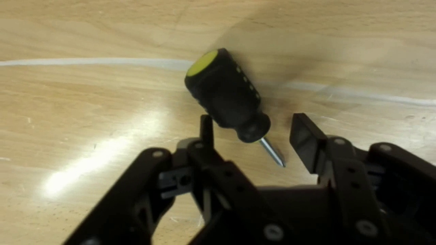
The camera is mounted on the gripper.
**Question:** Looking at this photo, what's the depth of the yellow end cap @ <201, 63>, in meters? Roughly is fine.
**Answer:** about 0.15 meters

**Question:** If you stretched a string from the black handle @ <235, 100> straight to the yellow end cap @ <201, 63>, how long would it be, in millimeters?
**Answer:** about 31 millimeters

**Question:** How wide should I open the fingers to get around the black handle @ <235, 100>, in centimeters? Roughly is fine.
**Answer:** about 3 centimeters

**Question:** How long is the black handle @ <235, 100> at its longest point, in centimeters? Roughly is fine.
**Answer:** about 7 centimeters

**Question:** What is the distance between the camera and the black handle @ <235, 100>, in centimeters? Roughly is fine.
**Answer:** about 15 centimeters

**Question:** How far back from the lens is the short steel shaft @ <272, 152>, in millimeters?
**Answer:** about 186 millimeters

